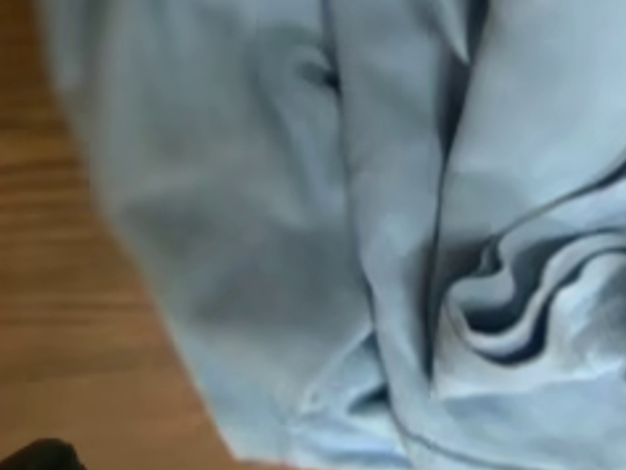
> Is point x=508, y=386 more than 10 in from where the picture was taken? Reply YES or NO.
NO.
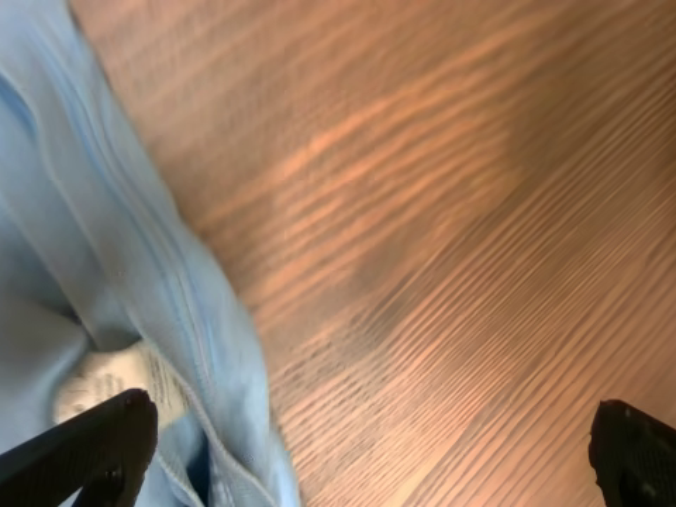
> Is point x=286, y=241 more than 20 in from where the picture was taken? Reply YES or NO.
NO.
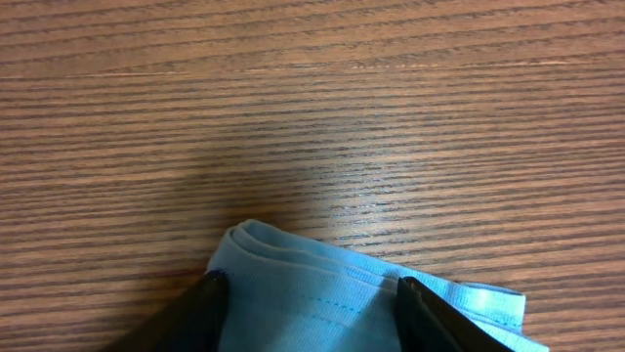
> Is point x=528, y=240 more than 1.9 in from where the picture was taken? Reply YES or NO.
YES.
